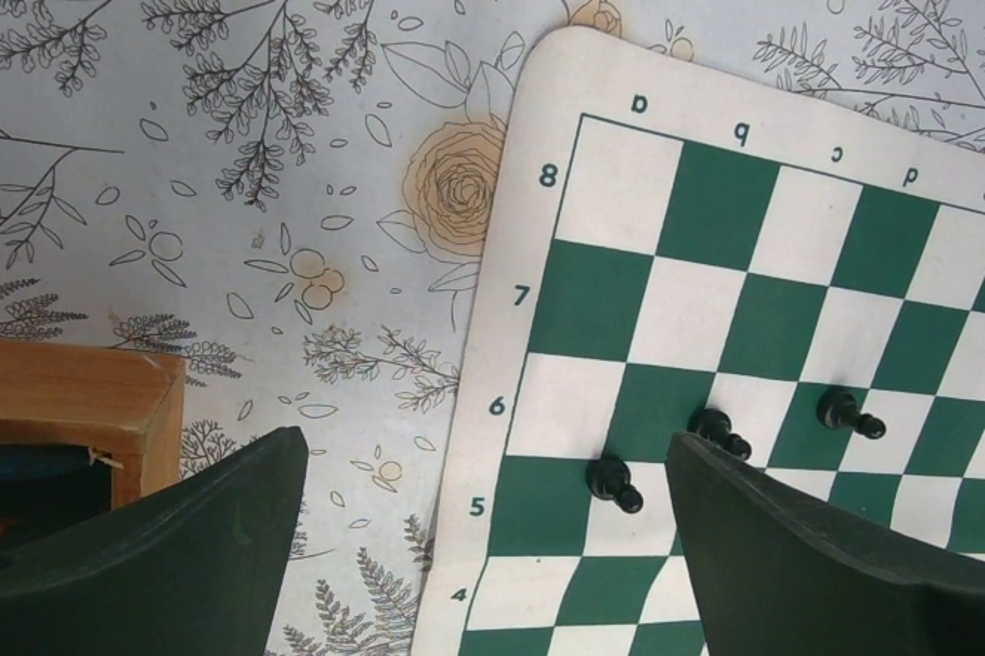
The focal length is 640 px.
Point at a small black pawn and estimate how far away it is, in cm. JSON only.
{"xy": [611, 486], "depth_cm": 22.3}
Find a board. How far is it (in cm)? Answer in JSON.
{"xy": [755, 251], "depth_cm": 21.8}
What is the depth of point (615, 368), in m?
0.218
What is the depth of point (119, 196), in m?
0.163
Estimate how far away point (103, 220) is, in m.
0.164
